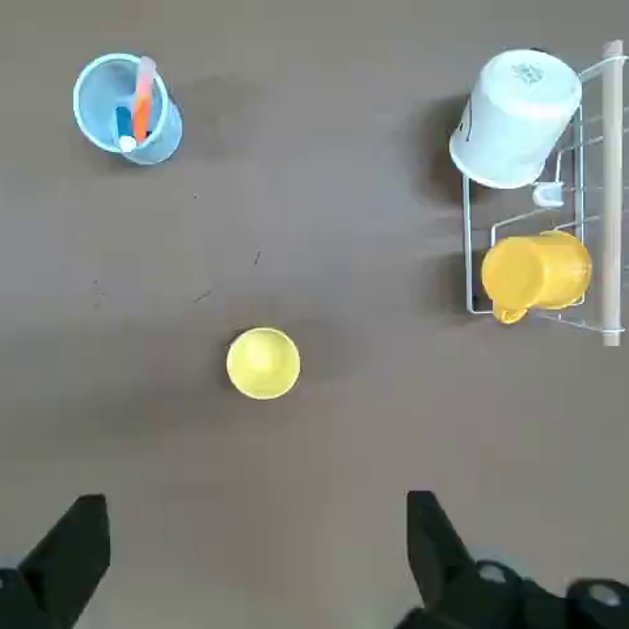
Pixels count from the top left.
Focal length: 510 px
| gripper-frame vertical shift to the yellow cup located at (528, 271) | up: 6.0 cm |
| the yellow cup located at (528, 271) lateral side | right |
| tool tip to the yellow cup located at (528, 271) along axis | 29.8 cm |
